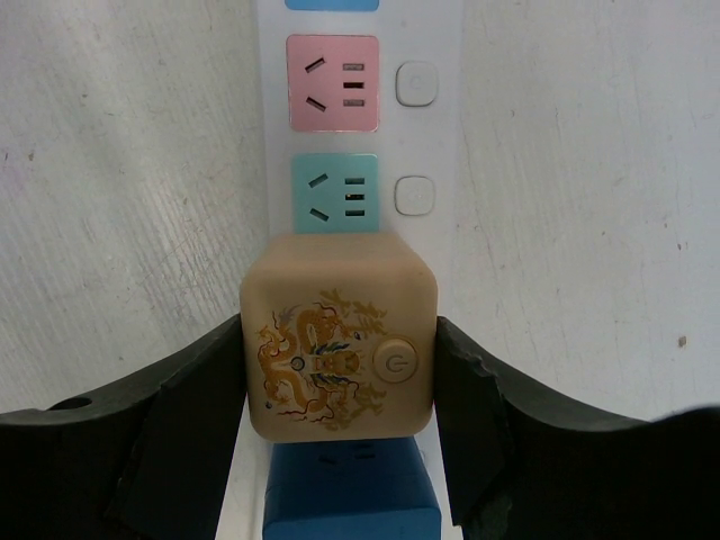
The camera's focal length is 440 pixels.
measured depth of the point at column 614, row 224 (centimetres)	22.3
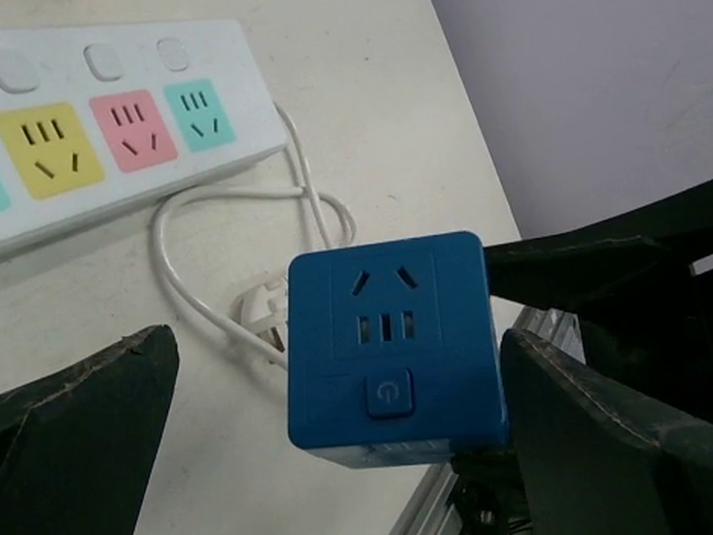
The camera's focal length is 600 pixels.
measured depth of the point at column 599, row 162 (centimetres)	68.0
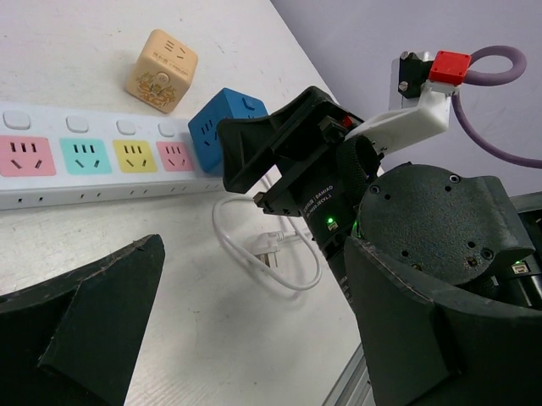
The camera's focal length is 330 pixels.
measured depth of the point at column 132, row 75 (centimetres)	34.7
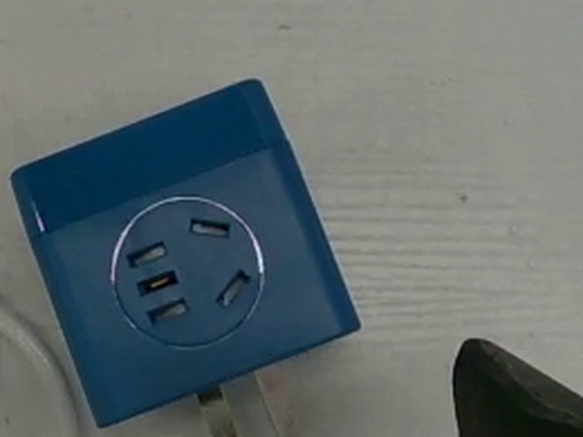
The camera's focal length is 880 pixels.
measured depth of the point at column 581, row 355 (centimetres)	24.1
